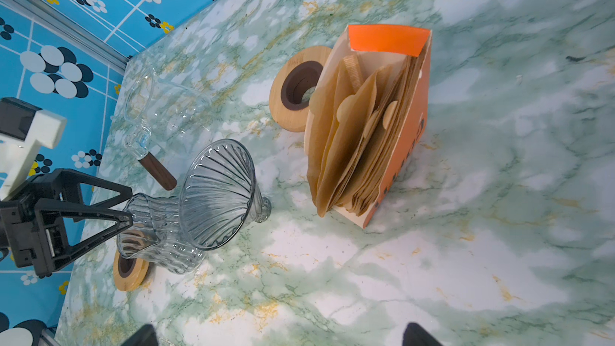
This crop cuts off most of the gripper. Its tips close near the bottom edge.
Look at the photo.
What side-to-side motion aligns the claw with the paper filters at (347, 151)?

Measured left/right from the fingertips, the paper filters at (347, 151) sit 5.3 centimeters right.

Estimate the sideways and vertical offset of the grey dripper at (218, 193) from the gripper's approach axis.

The in-plane displacement from the gripper axis to the grey dripper at (218, 193) amounts to 7.1 centimeters left and 4.8 centimeters down.

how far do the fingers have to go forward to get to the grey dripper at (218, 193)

Along the tool axis, the grey dripper at (218, 193) sits beyond the tool tip by 21.1 centimeters.

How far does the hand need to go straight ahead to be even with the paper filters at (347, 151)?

Ignoring sideways offset, the paper filters at (347, 151) are ahead of the fingertips along the approach axis by 12.2 centimeters.

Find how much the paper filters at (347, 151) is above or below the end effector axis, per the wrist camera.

Seen from the wrist camera, the paper filters at (347, 151) sit off the gripper axis vertically, at 2.9 centimeters up.

